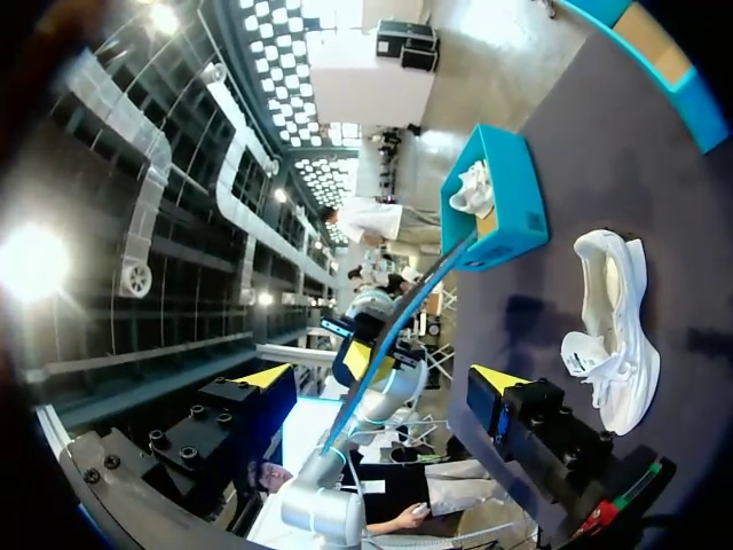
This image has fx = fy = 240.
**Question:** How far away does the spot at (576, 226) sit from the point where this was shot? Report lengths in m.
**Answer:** The spot at (576, 226) lies at roughly 0.34 metres from the camera.

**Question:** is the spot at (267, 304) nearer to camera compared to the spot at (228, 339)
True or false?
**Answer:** false

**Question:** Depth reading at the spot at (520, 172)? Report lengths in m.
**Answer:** The camera sees the spot at (520, 172) at a depth of 0.45 metres.

